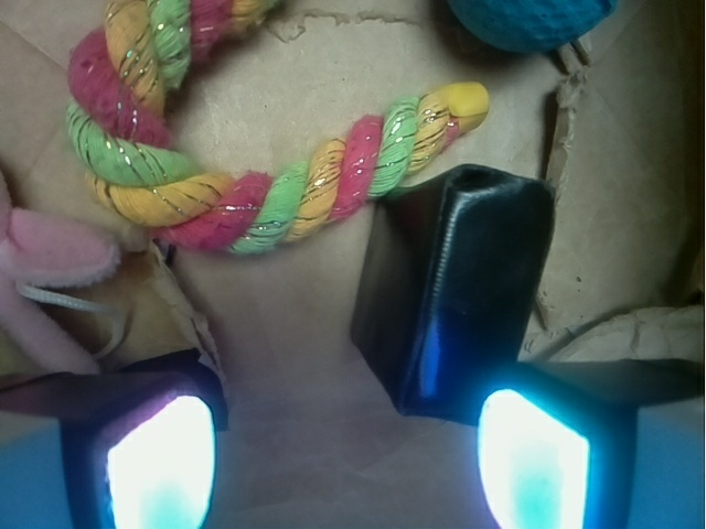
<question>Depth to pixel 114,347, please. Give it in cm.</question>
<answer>The camera is 9.2 cm from pixel 114,347.</answer>
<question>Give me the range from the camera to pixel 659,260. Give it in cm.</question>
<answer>The depth is 10.8 cm.</answer>
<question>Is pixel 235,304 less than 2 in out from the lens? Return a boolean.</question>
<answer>False</answer>
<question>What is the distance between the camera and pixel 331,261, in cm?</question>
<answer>9.5 cm or so.</answer>
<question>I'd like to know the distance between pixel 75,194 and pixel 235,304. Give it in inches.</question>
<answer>That's roughly 1.7 in.</answer>
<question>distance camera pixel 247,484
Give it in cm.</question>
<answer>10.2 cm, roughly.</answer>
